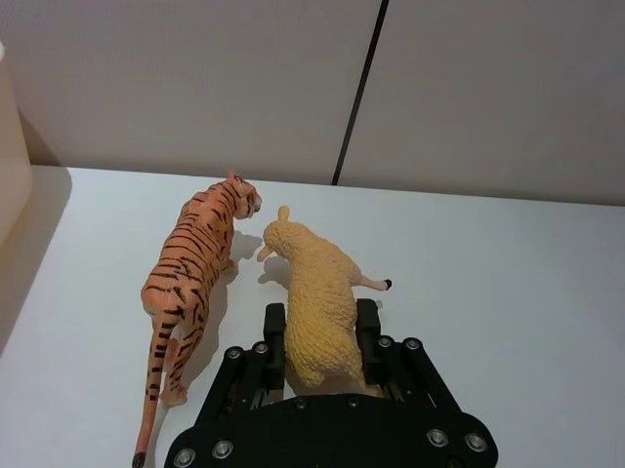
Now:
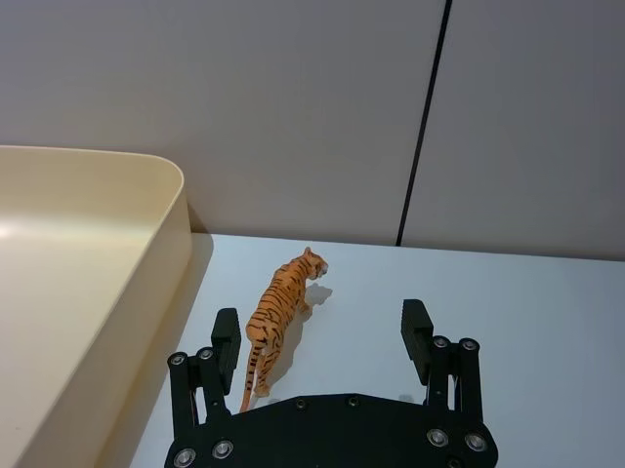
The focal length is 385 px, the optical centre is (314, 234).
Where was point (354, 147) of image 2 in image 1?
[288, 38]
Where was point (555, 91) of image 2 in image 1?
out of view
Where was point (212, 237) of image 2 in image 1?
[68, 171]
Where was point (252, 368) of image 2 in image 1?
[158, 361]
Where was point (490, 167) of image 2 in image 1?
[452, 82]
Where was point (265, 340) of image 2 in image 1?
[180, 311]
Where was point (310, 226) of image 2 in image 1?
[220, 158]
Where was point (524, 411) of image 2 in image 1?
[514, 370]
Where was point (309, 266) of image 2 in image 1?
[237, 196]
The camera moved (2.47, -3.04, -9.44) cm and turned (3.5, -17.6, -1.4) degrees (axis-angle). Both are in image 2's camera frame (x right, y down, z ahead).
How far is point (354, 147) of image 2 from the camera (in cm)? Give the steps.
In image 1: (288, 38)
Lens distortion: small
Corrected for the turn = (288, 38) rotated by (-3.5, 17.6, 1.4) degrees = (412, 63)
Parallax in y = 63 - 147 = -84 px
Pixels from centre = 63 - 234 = -171 px
Depth = (focal length × move down - pixels from centre × move ahead) / parallax = (385 × (-3.04) - (-171) × (-9.44)) / (-84) = (-1170.4 - 1614.24) / (-84) = -2784.64 / (-84) = 33.2 cm
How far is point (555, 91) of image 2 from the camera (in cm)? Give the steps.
In image 1: out of view, so can't triangulate
Estimated depth ≈ 27.9 cm
